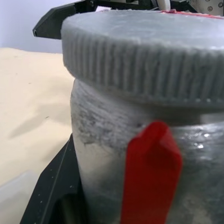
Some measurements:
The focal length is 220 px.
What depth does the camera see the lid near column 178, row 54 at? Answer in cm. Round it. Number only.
5

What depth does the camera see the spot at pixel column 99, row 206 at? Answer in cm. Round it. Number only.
6

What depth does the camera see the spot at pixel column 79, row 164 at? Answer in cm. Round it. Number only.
6

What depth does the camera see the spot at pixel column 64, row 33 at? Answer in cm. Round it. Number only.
6

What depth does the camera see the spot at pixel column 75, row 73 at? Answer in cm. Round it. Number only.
6

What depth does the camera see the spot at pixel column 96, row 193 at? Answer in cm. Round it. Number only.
6

